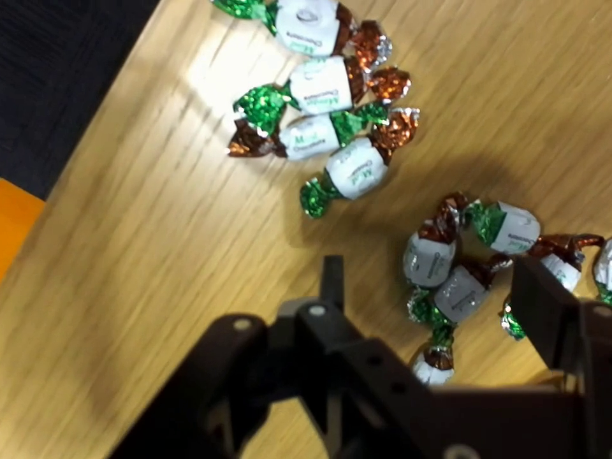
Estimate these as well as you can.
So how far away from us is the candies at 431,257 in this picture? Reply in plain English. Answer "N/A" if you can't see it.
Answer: About 20.0cm.
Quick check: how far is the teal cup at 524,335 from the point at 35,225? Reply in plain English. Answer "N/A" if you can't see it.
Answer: N/A
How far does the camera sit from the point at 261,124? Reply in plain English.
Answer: About 18.0cm.
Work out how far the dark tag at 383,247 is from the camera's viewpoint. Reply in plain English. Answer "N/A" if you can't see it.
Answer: N/A
